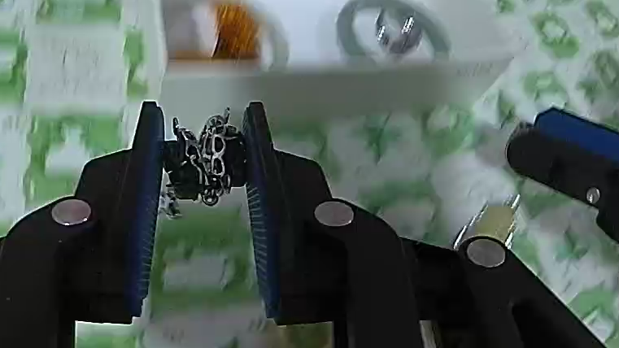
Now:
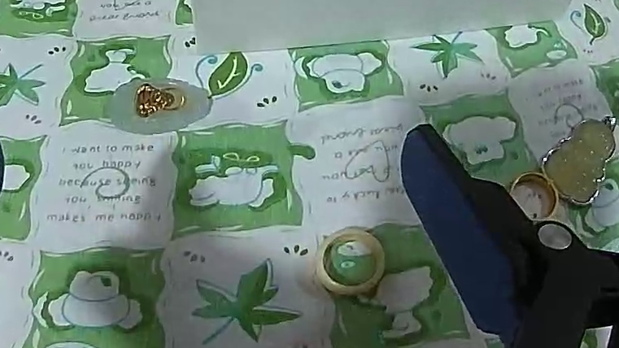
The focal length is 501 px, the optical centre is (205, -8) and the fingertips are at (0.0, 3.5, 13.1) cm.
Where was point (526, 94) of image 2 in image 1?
[446, 177]
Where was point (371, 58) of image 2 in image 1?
[313, 142]
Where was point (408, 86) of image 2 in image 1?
[346, 169]
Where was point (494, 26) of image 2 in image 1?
[419, 111]
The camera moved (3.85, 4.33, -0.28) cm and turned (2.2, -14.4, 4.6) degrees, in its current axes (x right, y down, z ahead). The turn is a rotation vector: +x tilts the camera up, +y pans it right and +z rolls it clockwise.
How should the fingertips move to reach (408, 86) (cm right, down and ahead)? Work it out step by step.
In image 1: (346, 169)
Lens distortion: too large to triangulate
Depth ≈ 18.6 cm
Right of the camera ≈ 8.1 cm
Down from the camera ≈ 3.7 cm
Offset = (right, down, depth) - fingertips = (8.1, 3.7, 18.6) - (0.0, 3.5, 13.1) = (8.1, 0.2, 5.5) cm
Would the fingertips close on that exact spot? no
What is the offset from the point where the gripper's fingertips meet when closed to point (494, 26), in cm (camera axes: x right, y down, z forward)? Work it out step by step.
In image 1: (419, 111)
Lens distortion: too large to triangulate
Depth ≈ 20.5 cm
Right of the camera ≈ 13.4 cm
Down from the camera ≈ 1.6 cm
Offset = (right, down, depth) - fingertips = (13.4, 1.6, 20.5) - (0.0, 3.5, 13.1) = (13.4, -1.9, 7.4) cm
Would the fingertips close on that exact spot? no
